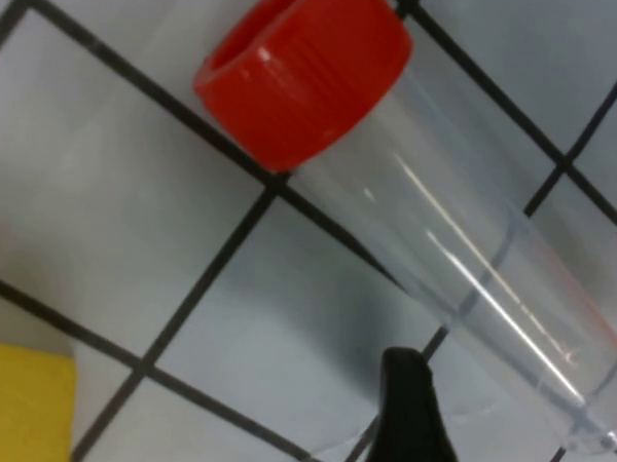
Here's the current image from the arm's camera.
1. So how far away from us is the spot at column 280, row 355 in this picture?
About 12.6 cm.
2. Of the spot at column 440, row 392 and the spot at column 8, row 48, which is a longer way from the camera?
The spot at column 440, row 392.
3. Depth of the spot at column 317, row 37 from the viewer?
About 8.9 cm.
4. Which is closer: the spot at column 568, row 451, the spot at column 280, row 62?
The spot at column 280, row 62.
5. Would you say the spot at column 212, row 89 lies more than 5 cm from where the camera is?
Yes.
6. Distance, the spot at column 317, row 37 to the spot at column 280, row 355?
About 6.5 cm.
